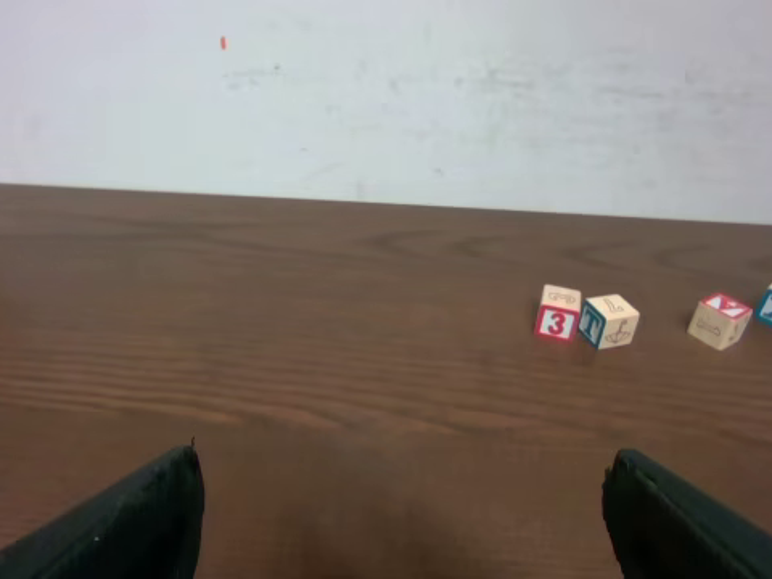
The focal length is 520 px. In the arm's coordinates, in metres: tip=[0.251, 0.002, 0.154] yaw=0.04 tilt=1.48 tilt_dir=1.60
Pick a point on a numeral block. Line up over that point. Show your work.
Numeral block: pixel (721, 316)
Going straight down, the gripper lands: below the picture
Gap right in the picture ≈ 0.250 m
Gap up in the picture ≈ 0.264 m
Picture right, in the arm's axes = (cos(yaw), sin(yaw)) = (cos(0.04), sin(0.04)) = (0.999, 0.040)
Picture up, in the arm's axes = (-sin(yaw), cos(yaw)) = (-0.040, 0.999)
Move = gap right · picture right + gap up · picture up = 0.250 · (0.999, 0.040) + 0.264 · (-0.040, 0.999) = (0.239, 0.274) m
New position = tip + move = (0.251, 0.002) + (0.239, 0.274) = (0.490, 0.276) m
Distance to move = √(0.239² + 0.274²) = 0.364 m
Lined up before moving (within 0.02 m)? 0.364 ≥ 0.02, so no
